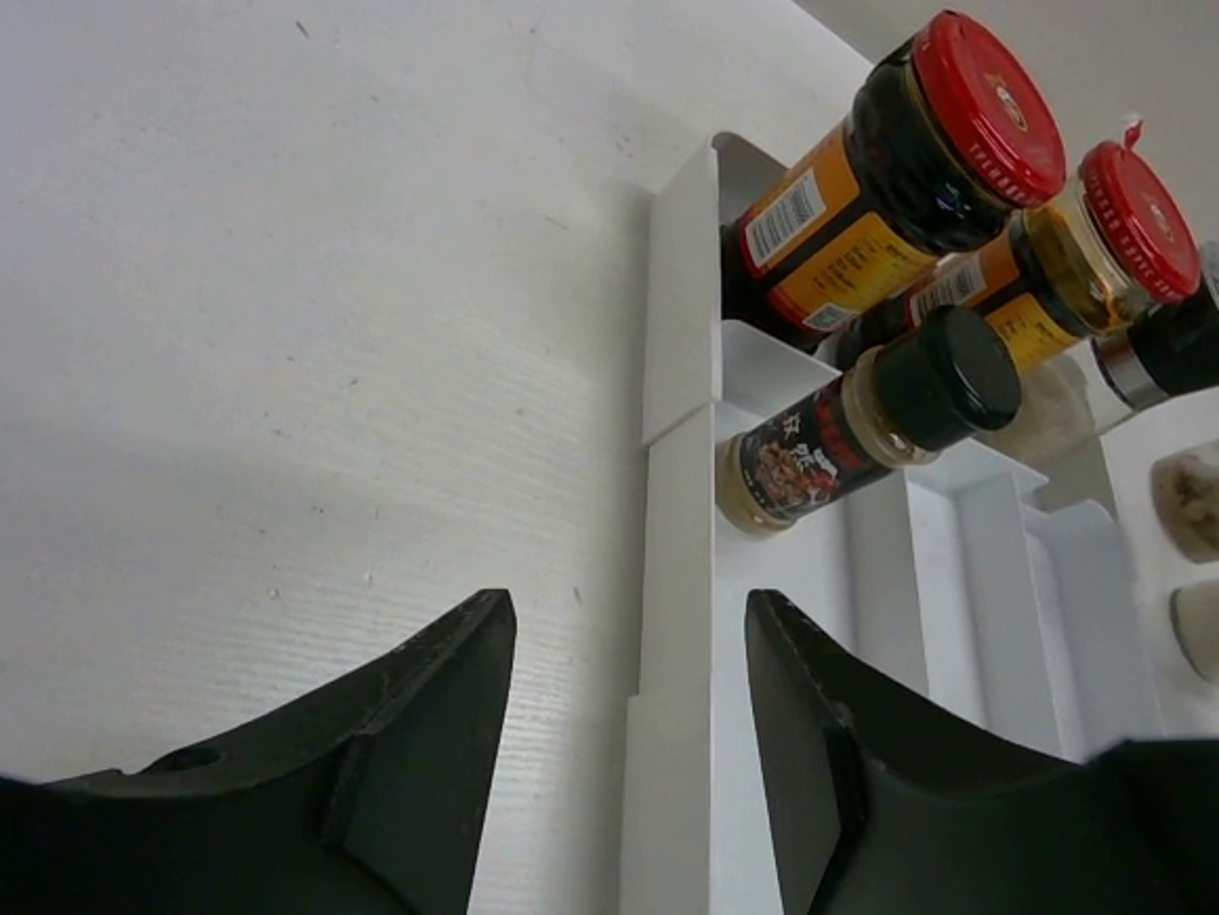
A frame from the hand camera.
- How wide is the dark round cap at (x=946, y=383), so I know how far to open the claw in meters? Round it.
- 0.04 m
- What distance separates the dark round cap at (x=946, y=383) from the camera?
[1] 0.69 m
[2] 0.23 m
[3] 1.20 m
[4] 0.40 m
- [2] 0.23 m
